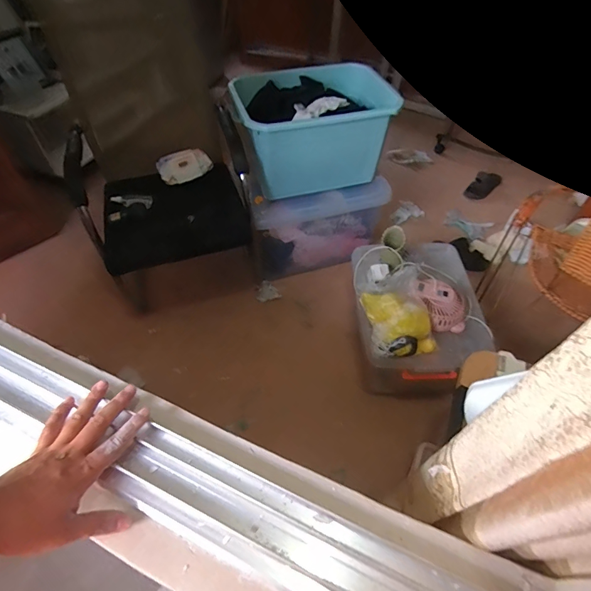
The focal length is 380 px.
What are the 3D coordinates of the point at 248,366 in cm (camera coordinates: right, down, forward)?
(-17.7, 26.8, 144.8)

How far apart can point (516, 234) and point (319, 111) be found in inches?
31.60

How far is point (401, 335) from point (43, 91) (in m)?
2.350

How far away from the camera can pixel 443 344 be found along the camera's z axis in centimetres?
117.7

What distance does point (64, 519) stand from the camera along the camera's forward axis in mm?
339

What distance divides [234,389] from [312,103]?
1.061m

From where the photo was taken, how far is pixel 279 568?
0.349 metres

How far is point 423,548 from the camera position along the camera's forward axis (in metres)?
0.354

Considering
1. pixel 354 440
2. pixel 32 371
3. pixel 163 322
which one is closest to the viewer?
pixel 32 371

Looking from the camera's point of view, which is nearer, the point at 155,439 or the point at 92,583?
the point at 155,439

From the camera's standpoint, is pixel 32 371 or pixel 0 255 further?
pixel 0 255

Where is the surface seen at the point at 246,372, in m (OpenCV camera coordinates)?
(-0.182, 0.287, 1.426)

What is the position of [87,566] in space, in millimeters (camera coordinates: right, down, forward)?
(-574, 749, 1052)

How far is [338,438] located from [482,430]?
1.119 metres

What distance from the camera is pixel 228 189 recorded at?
1.344 meters

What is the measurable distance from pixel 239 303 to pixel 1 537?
1327mm

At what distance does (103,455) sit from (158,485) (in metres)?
0.063

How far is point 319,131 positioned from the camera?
1291mm

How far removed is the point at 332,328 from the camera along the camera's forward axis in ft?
5.196

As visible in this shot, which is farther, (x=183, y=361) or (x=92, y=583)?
(x=183, y=361)

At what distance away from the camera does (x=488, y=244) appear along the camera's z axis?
5.867ft

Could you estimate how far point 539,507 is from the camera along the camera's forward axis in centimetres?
26.2

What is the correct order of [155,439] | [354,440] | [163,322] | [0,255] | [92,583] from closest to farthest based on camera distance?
[155,439]
[92,583]
[354,440]
[163,322]
[0,255]
